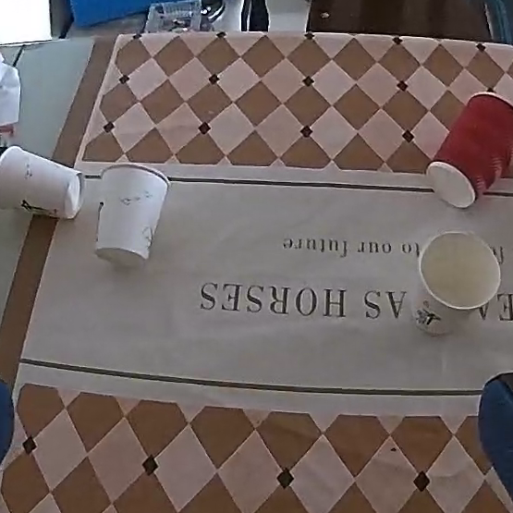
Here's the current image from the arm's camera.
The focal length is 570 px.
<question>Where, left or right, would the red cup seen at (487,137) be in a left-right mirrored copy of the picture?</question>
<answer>left</answer>
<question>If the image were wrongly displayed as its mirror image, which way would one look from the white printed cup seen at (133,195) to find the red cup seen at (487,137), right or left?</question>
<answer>left</answer>
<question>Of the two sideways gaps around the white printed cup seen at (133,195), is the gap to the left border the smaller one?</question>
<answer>yes</answer>
